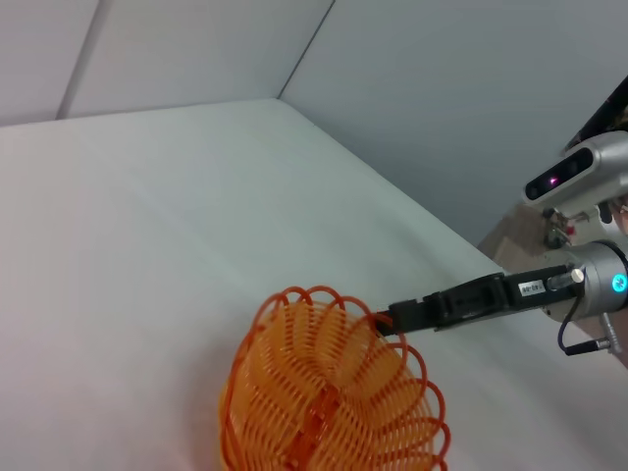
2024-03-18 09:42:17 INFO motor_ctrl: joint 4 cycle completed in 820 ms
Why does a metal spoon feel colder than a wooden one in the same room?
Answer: Metal conducts heat away from your hand faster than wood does.
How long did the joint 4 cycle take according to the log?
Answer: The joint 4 cycle took 820 ms.
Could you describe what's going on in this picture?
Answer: An orange woven basket with a looped rim sits on a pale, plain surface. A robot arm with a white body and a black gripper reaches in from the right, with its tip at the basket's edge. Behind them is a plain grey wall or panel.
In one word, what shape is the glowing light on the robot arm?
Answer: Round
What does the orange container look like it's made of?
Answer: It looks like woven plastic or wicker-like strands.
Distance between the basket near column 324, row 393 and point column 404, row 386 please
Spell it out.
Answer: Five centimetres.
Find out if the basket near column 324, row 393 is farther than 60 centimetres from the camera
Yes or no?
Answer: No.
